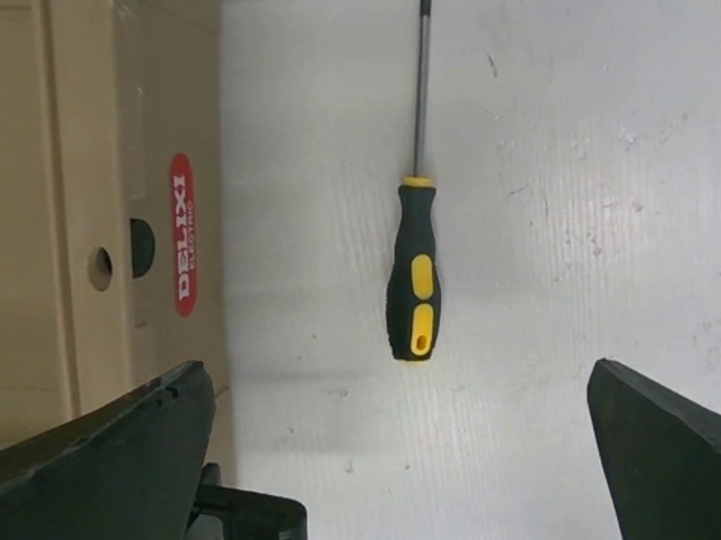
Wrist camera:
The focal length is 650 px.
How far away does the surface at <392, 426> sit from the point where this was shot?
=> 39.1 centimetres
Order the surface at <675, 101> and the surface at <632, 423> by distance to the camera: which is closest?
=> the surface at <632, 423>
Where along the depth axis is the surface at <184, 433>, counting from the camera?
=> 12.9 centimetres
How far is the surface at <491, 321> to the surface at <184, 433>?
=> 26.5 centimetres
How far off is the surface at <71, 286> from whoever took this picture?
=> 21.4 centimetres
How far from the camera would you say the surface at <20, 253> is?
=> 40.6 centimetres
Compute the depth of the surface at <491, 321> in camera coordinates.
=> 36.9 centimetres
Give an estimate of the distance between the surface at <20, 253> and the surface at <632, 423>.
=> 38.9 centimetres
